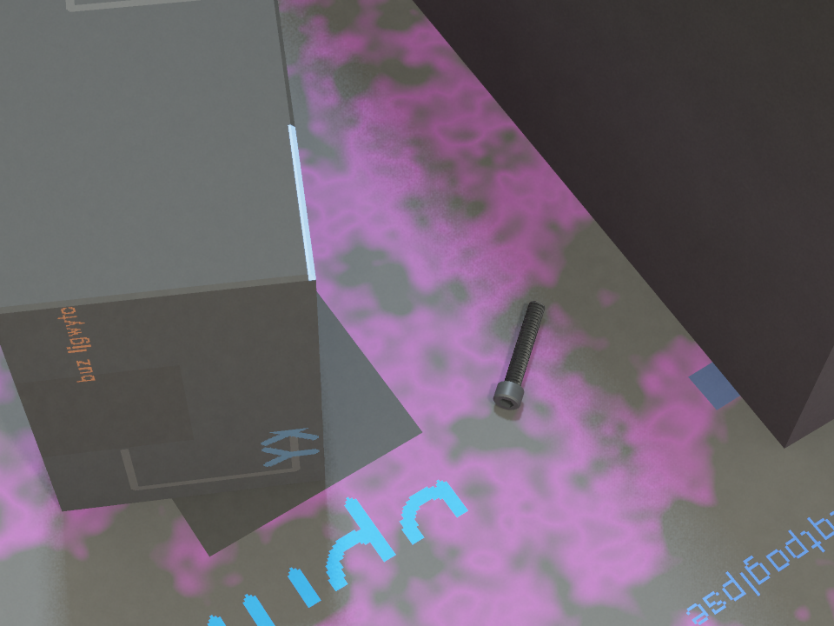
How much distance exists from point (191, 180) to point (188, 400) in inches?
1.77

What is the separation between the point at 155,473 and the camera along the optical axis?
1.085 ft

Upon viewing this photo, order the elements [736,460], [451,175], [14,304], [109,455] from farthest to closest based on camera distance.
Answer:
[451,175], [736,460], [109,455], [14,304]

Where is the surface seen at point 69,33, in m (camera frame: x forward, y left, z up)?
(0.306, 0.066, 0.053)

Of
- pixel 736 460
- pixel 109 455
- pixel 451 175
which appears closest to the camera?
pixel 109 455

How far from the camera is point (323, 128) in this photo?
1.301 ft

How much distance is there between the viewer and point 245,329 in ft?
0.948

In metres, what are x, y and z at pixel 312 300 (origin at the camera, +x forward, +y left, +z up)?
(0.284, 0.018, 0.002)

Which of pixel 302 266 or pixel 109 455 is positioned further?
pixel 109 455

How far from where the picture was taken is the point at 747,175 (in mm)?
315

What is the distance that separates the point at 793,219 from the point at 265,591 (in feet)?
0.427

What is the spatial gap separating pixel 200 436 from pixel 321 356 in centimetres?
4.9

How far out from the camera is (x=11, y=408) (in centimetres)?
35.3

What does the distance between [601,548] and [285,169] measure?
0.359 ft

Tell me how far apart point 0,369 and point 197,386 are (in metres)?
0.075

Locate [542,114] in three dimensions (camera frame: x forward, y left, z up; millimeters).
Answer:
(383, -30, 47)

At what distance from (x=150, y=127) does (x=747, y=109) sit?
112 mm

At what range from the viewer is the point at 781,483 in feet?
1.142

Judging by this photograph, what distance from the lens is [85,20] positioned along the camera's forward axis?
0.308 meters

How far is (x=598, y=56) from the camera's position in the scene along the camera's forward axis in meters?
0.346

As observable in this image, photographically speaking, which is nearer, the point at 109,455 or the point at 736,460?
the point at 109,455

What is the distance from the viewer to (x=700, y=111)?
0.320m
